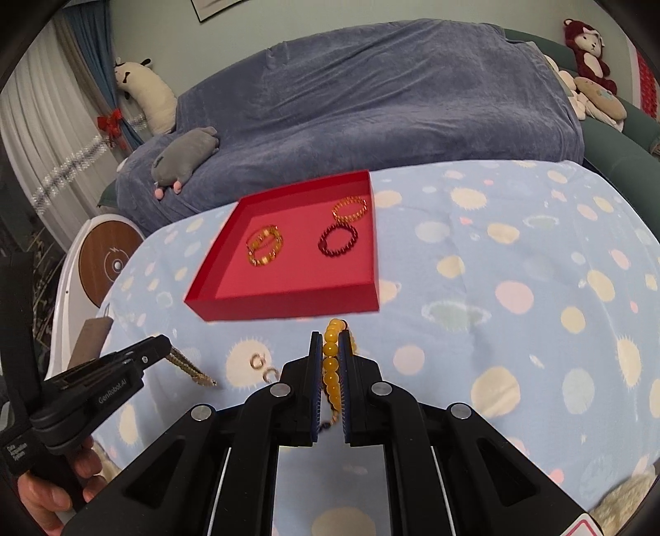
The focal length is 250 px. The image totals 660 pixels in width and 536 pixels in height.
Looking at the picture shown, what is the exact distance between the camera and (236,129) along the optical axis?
1203 millimetres

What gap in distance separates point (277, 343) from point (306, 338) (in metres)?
0.035

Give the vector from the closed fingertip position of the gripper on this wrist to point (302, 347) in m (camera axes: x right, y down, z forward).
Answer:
(-0.032, 0.038, 0.136)

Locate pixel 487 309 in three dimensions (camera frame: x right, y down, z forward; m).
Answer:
(0.162, 0.033, 0.230)

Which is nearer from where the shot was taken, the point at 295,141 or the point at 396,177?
the point at 396,177

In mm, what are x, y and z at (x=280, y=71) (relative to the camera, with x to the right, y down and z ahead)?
(-271, -1103, 1020)

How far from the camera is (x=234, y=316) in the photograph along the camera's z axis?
305mm

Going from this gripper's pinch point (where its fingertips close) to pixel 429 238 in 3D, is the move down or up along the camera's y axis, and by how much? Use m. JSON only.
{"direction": "up", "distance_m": 0.089}

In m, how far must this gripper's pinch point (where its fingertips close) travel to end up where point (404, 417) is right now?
0.073

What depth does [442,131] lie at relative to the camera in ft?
2.424

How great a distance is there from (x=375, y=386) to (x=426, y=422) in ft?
0.065

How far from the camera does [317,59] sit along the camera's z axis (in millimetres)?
955

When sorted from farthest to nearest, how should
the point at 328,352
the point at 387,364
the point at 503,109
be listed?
1. the point at 503,109
2. the point at 387,364
3. the point at 328,352

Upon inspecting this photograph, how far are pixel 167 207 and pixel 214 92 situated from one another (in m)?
0.809

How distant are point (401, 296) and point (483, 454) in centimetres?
23.2

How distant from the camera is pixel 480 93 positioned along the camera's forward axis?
790mm

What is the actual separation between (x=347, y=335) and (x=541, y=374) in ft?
0.665

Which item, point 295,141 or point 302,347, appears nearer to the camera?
point 302,347

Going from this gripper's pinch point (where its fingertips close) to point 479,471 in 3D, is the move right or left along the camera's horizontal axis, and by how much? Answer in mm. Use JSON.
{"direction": "right", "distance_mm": 33}

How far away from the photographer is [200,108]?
1.193 metres

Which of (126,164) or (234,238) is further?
(126,164)

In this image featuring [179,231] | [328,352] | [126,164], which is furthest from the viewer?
[126,164]

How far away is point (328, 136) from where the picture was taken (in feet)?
2.792

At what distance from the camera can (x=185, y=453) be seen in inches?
1.74

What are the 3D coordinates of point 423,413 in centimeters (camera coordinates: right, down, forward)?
(2.7, 4.0, 6.4)

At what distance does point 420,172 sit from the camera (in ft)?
1.457

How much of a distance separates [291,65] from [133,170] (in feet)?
3.274
